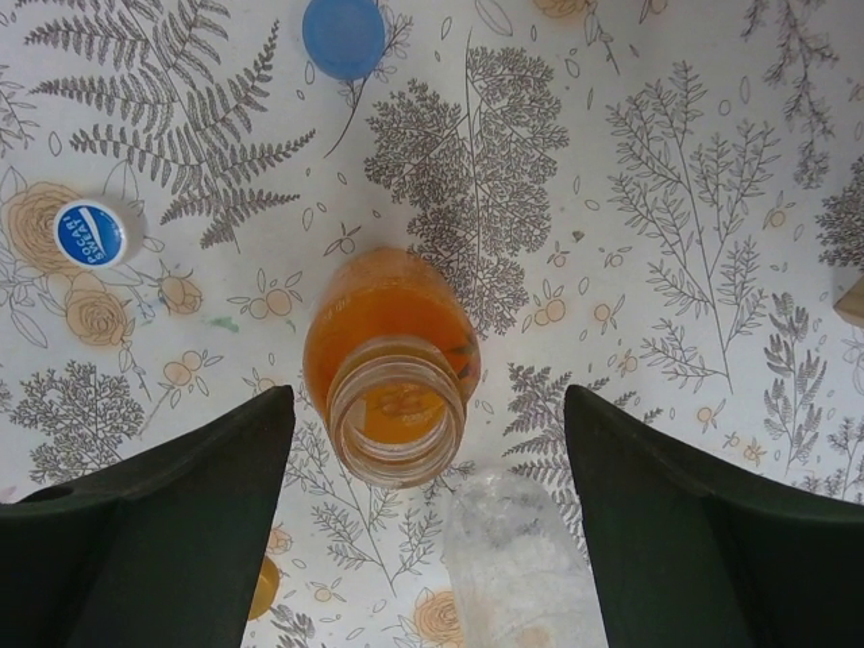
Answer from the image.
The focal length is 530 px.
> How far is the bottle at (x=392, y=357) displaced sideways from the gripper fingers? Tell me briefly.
Something like 10 mm to the left.
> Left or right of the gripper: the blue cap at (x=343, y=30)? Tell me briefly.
Confirmed: left.
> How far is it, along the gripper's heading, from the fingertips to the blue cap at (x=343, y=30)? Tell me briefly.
Approx. 147 mm.
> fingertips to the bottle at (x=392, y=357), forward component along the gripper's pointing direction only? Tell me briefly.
8 mm ahead.
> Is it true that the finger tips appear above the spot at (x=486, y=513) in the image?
Yes.
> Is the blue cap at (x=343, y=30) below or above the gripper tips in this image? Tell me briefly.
In the image, the blue cap at (x=343, y=30) is above the gripper tips.
